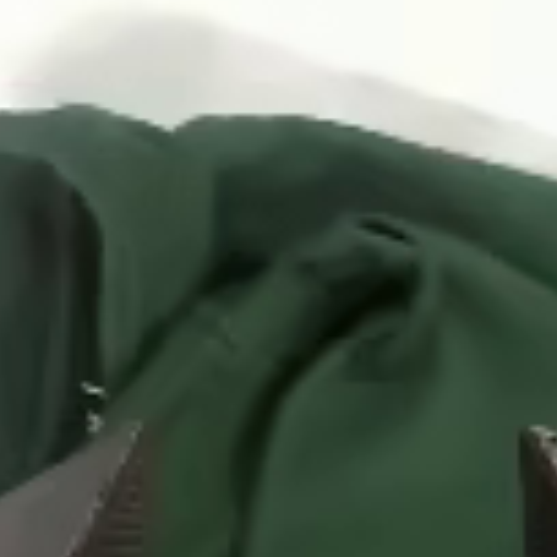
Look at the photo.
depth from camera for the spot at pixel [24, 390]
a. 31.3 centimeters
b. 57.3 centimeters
a
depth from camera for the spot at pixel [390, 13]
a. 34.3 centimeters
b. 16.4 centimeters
a
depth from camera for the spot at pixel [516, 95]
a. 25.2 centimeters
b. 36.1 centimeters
b
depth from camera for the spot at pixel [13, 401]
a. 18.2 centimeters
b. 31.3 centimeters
b
